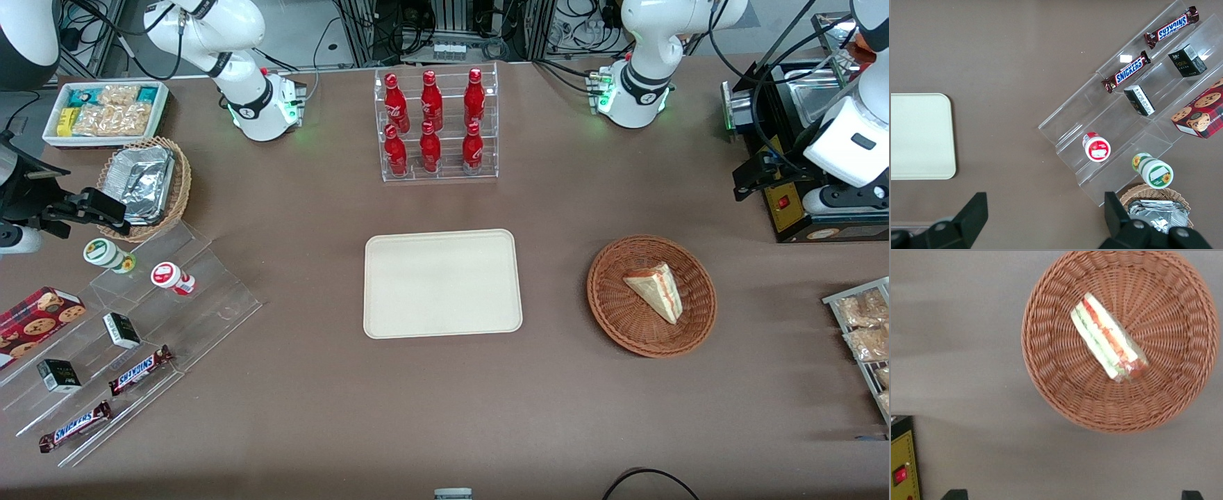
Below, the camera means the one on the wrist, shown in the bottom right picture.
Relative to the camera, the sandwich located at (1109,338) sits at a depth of 49 centimeters.
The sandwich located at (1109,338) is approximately 5 centimeters in width.
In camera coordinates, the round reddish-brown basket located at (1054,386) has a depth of 57 centimeters.
